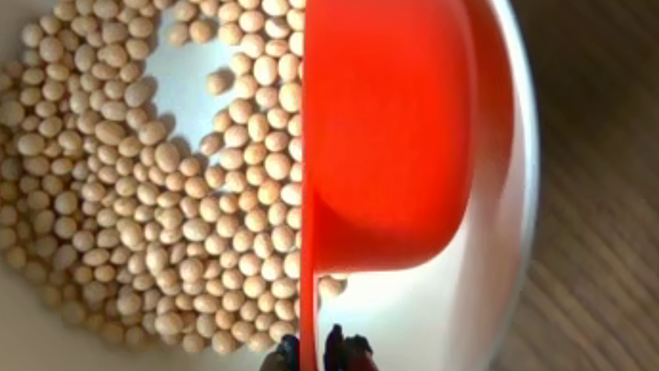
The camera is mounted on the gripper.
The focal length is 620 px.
Q1. Looking at this photo, what's the depth of the point at [155, 173], in mm? Reply in plain English.
A1. That's 201 millimetres.

Q2. Looking at this photo, what's the depth of the point at [640, 6], in mm? Reply in plain English.
A2. That's 204 millimetres.

Q3. Looking at this photo, what's the depth of the point at [180, 62], in mm? Reply in plain English.
A3. That's 200 millimetres.

Q4. Looking at this photo, what's the depth of the point at [199, 343], in mm? Reply in plain English.
A4. That's 202 millimetres.

Q5. Looking at this photo, what's the depth of the point at [237, 199], in mm? Reply in plain English.
A5. That's 202 millimetres.

Q6. Looking at this photo, what's the depth of the point at [31, 253], in mm? Reply in plain English.
A6. That's 203 millimetres.

Q7. how far the point at [180, 62] from the point at [31, 253]
Give it in mm. Reply in plain English.
A7. My estimate is 81 millimetres.

